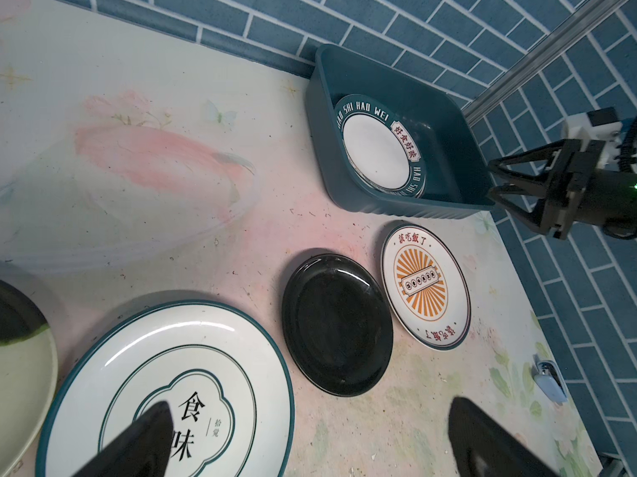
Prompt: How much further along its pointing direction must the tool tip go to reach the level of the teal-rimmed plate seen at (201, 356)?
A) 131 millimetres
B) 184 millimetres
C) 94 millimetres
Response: A) 131 millimetres

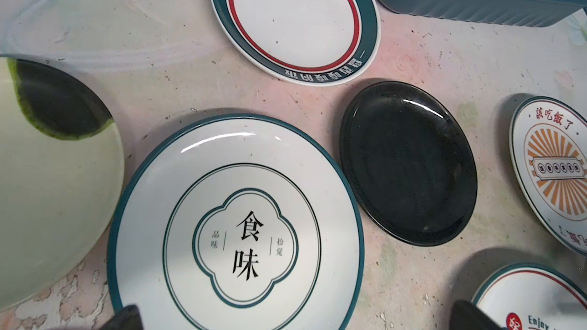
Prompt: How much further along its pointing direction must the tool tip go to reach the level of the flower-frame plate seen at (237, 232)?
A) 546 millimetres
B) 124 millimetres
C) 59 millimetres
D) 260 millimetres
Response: B) 124 millimetres

